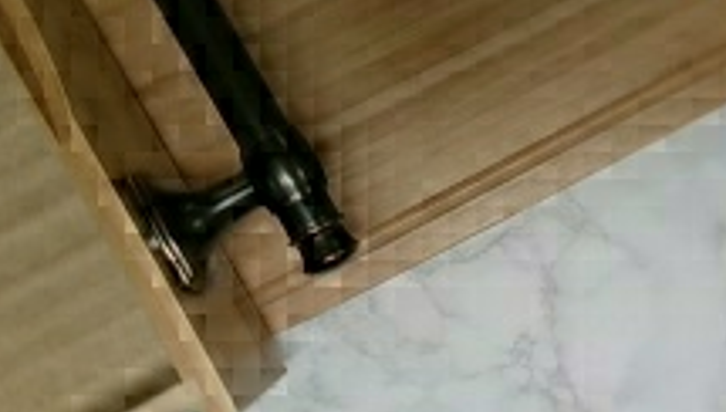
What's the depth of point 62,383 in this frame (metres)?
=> 0.485 metres
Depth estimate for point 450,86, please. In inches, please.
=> 19.0 inches
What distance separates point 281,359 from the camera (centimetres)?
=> 47.7 centimetres
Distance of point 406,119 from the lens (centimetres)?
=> 48.4 centimetres
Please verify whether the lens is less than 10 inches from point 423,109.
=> No
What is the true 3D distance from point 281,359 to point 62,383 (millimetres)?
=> 97 millimetres
